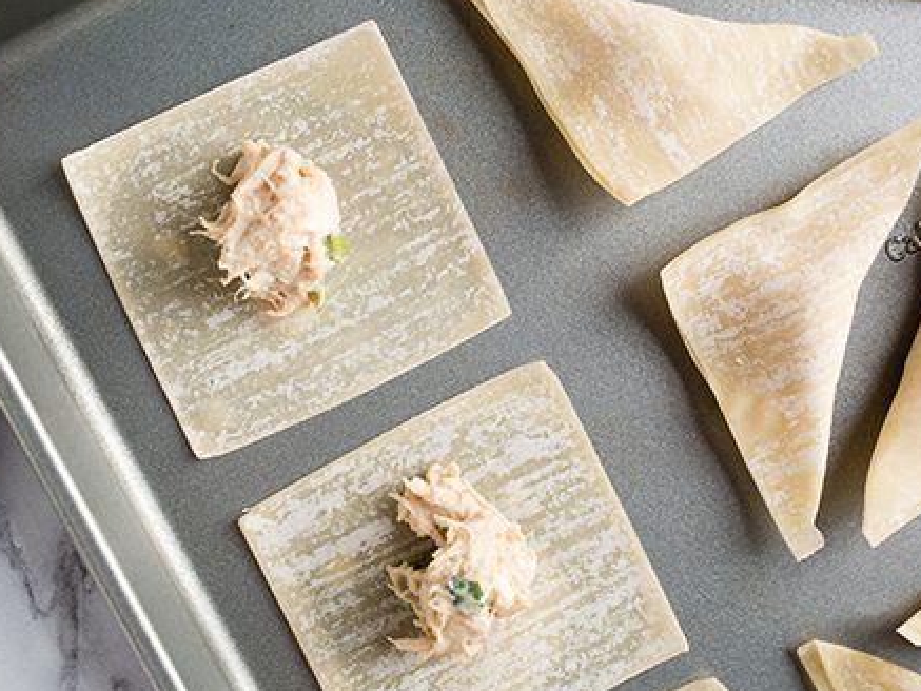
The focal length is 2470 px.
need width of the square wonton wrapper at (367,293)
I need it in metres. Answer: 0.087
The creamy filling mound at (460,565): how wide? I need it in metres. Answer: 0.037
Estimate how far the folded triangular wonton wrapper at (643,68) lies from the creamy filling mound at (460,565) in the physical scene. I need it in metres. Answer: 0.139
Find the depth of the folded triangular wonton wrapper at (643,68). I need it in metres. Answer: 0.645
